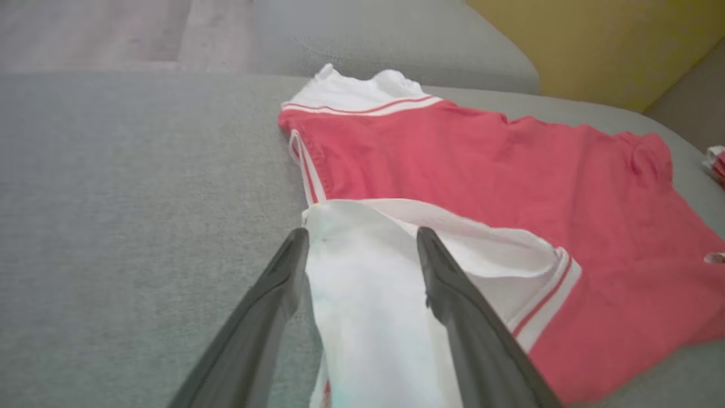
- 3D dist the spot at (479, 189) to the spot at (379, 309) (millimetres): 131
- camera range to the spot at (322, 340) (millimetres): 131
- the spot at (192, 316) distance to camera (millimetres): 125
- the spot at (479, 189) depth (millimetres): 209
